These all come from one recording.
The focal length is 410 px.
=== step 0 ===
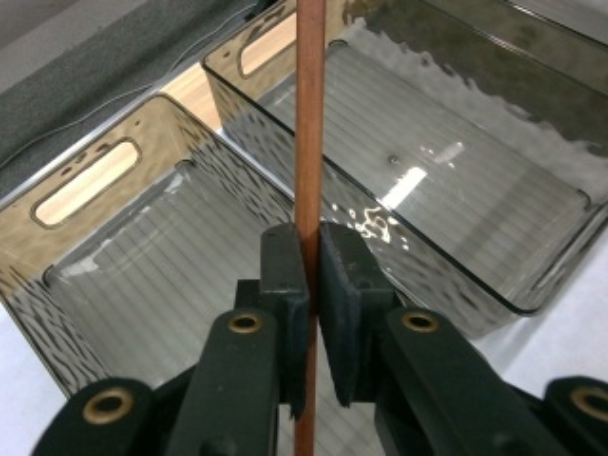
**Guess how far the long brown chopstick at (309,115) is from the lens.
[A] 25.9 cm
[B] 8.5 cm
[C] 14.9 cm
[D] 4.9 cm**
B

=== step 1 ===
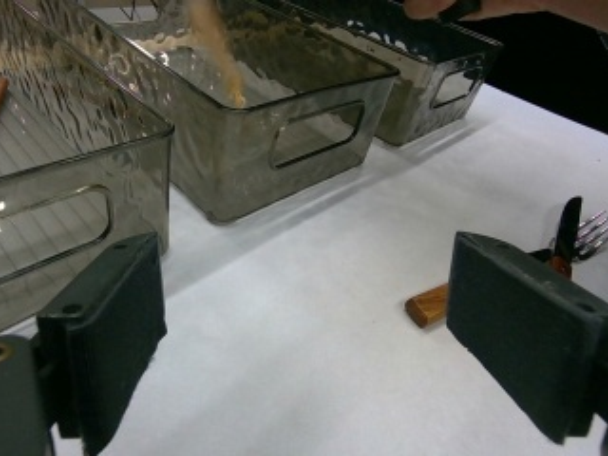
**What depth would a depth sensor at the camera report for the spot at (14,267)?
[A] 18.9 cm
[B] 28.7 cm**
A

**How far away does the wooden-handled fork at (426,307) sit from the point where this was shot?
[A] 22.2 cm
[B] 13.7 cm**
A

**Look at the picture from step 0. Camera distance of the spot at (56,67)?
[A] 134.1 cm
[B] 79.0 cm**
A

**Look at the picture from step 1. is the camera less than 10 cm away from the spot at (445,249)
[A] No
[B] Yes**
A

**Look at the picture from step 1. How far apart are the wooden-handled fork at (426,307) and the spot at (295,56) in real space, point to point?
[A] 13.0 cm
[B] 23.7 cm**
B

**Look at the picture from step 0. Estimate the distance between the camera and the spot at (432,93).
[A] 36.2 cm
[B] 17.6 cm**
A

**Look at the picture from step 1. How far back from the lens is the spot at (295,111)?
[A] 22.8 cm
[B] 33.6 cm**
A

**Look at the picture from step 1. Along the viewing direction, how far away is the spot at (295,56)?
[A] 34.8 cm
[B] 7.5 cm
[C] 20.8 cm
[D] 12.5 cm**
A

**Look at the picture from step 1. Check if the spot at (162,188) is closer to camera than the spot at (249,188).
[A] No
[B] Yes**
B

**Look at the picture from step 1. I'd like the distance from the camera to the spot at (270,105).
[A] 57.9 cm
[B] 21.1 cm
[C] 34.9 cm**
B

